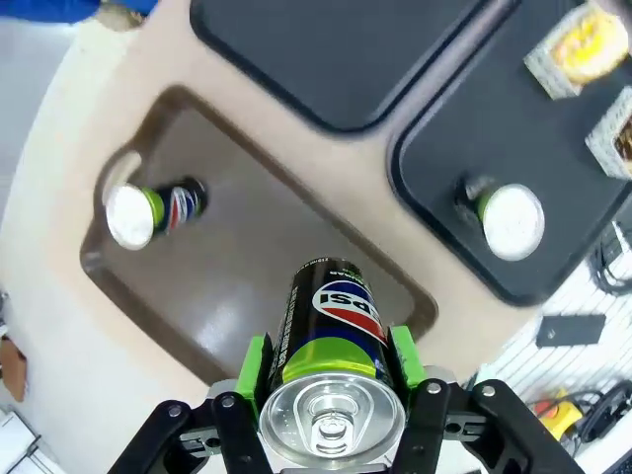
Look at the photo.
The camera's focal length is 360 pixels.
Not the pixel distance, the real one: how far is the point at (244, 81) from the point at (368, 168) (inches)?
6.3 inches
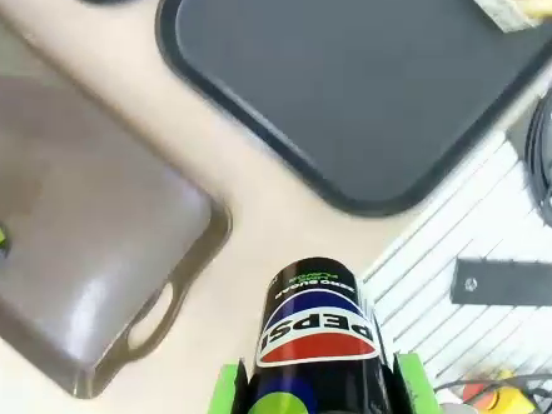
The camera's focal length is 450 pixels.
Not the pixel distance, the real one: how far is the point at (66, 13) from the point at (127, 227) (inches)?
7.8 inches
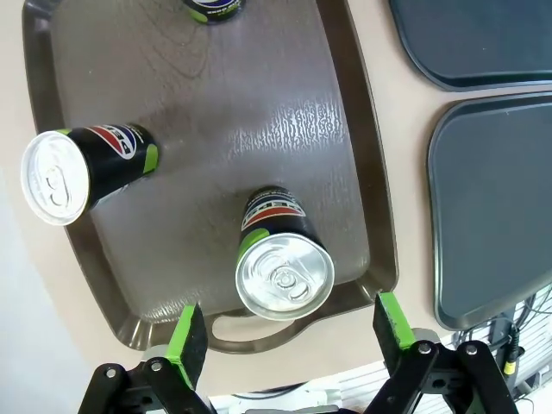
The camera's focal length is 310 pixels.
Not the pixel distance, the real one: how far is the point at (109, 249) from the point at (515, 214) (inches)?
17.4 inches
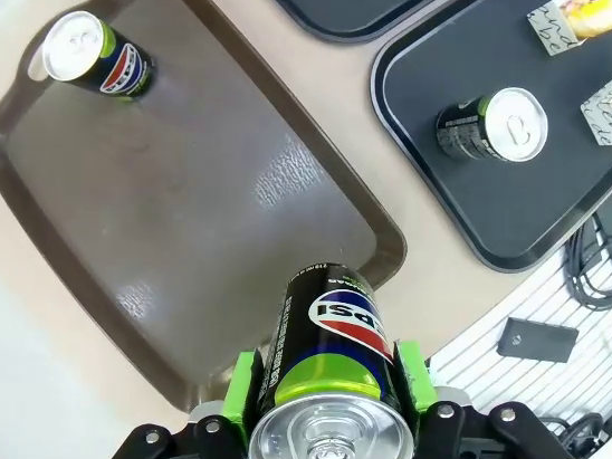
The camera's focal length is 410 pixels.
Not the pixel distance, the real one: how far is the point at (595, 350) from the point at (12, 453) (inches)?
38.9 inches
